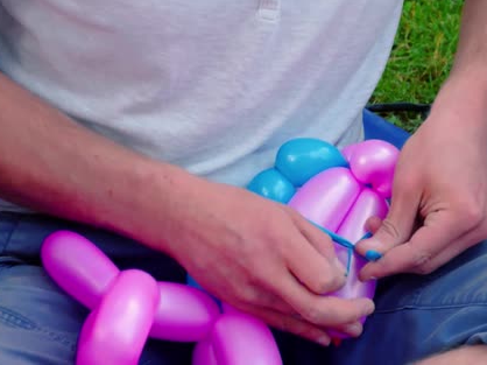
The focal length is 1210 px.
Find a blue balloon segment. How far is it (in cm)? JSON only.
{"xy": [306, 159], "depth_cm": 107.0}
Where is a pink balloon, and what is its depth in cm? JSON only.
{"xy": [353, 236], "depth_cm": 104.0}
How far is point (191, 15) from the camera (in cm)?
99.6
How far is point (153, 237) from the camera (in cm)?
101.1
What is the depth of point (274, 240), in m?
0.977
